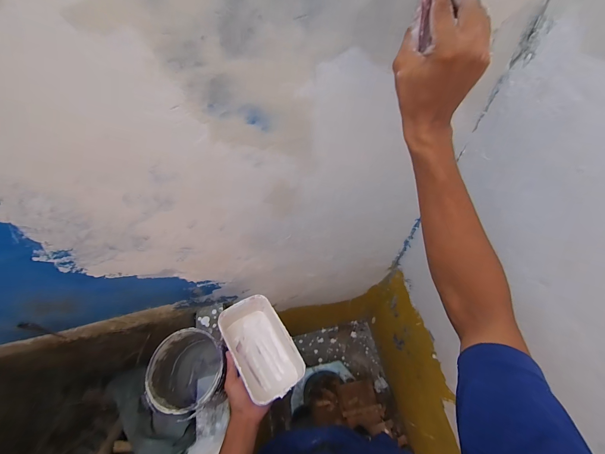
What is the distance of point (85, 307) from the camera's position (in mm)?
793

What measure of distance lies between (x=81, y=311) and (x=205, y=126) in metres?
0.769

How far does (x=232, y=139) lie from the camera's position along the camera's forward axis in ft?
1.340

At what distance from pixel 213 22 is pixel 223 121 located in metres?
0.120

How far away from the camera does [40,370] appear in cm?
104.9

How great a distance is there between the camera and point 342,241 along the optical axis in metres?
0.789

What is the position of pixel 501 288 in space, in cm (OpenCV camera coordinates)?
(22.3, 6.9, 30.0)

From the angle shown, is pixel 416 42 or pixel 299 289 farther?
pixel 299 289

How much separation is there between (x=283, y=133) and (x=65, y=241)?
18.19 inches

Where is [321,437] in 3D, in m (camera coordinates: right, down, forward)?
(0.039, 0.439, 0.563)

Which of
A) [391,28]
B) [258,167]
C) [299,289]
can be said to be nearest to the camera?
[391,28]

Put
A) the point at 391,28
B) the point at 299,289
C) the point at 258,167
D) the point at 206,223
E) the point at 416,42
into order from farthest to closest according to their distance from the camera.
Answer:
the point at 299,289 → the point at 206,223 → the point at 258,167 → the point at 391,28 → the point at 416,42

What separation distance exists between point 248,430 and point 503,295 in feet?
1.532

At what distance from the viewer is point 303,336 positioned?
1.576 meters

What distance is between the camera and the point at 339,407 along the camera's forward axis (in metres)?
1.361

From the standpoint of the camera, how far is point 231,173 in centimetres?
45.4

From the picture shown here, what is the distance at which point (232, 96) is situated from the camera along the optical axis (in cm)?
35.9

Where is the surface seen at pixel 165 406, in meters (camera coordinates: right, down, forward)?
(-0.324, 0.424, 0.637)

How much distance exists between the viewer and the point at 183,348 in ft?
2.560

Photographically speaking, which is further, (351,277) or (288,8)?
(351,277)

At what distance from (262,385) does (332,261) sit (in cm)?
42.0

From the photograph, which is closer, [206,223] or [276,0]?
[276,0]

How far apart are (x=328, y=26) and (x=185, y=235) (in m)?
0.462
